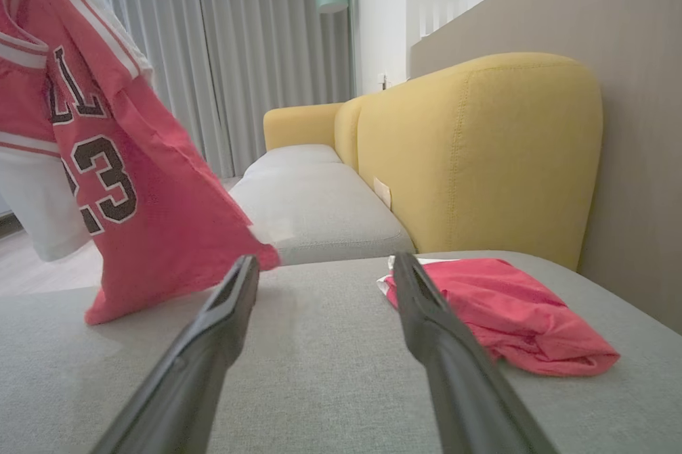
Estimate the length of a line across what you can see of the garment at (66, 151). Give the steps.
Real size: about 16.3 cm
Opposite edges: (3, 195), (154, 92)
Size in pixels = sqrt((154 - 3)^2 + (195 - 92)^2) = 183 px
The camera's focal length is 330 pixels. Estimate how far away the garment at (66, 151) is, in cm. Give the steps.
Distance = focal length * real size / size in pixels = 330 * 16.3 / 183 = 29.4 cm
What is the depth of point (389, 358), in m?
0.299
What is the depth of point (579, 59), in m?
0.658
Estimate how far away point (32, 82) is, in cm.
27.5
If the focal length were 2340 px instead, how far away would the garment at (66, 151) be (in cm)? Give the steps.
Distance = focal length * real size / size in pixels = 2340 * 16.3 / 183 = 208.4 cm
